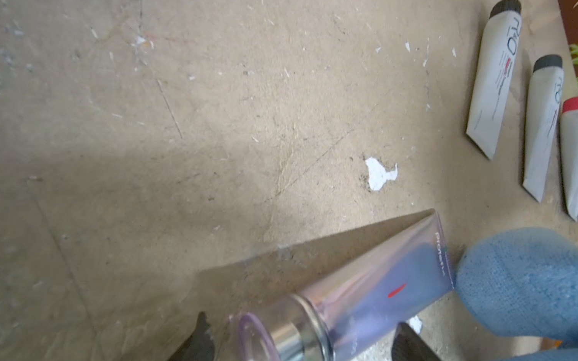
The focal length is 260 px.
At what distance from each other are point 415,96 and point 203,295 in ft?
0.651

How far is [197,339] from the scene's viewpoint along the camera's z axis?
83mm

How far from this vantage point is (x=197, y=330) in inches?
3.42

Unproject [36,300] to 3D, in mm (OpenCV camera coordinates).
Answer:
(-83, 38, 89)

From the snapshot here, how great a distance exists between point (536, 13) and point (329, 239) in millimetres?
511

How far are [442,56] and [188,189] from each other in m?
0.243

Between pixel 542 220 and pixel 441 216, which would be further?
pixel 542 220

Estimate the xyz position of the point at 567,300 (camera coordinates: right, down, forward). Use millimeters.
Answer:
(161, 65, 134)

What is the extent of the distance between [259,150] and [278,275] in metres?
0.060

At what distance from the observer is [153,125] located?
0.114 m

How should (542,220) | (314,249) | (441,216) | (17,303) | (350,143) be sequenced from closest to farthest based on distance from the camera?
(17,303) → (314,249) → (350,143) → (441,216) → (542,220)

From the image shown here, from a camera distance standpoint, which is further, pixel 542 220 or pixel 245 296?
pixel 542 220

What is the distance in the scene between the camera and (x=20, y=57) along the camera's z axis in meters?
0.100

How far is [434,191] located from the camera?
193mm

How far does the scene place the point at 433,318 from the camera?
170mm

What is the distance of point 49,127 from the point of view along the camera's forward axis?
99 mm

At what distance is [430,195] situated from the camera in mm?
191

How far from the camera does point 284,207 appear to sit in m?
0.134

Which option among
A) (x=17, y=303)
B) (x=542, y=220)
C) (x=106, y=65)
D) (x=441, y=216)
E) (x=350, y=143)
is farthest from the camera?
(x=542, y=220)

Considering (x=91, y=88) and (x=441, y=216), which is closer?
(x=91, y=88)

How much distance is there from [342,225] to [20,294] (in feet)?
0.439

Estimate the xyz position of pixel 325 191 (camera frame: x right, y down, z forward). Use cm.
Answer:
(2.2, 0.6, 14.8)

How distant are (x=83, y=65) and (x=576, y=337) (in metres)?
0.284
